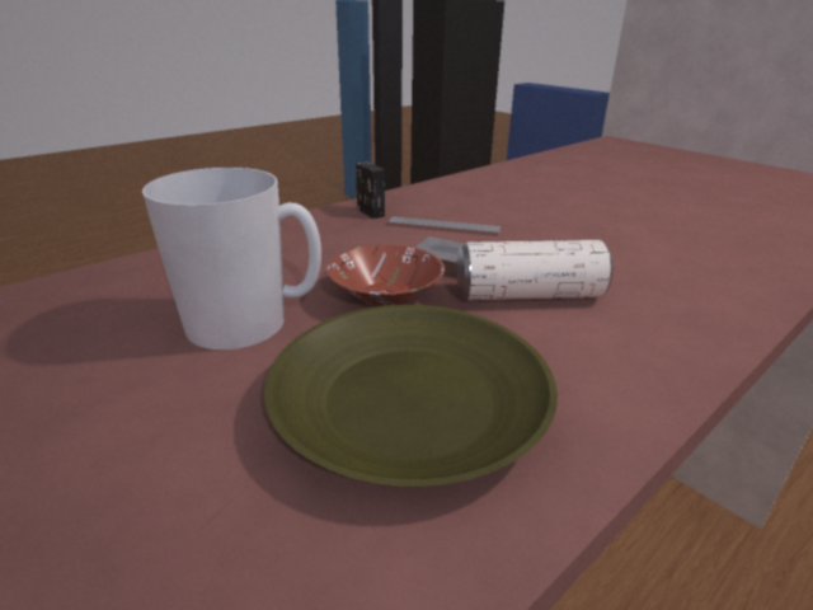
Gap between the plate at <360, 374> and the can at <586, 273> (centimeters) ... 4.2
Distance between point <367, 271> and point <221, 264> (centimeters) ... 16.8
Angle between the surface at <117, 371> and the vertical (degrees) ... 90
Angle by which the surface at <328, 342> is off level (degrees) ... 31
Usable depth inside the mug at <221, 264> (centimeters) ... 11.8
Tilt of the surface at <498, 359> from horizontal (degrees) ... 29
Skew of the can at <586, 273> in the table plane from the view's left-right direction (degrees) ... 4
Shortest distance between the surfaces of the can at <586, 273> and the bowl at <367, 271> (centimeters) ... 1.5
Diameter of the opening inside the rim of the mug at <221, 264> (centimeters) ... 9.2
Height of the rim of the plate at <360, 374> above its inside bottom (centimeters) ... 2.0
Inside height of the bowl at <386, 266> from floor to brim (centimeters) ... 2.7
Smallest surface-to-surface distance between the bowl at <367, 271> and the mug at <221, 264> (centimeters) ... 1.9
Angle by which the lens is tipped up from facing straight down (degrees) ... 61
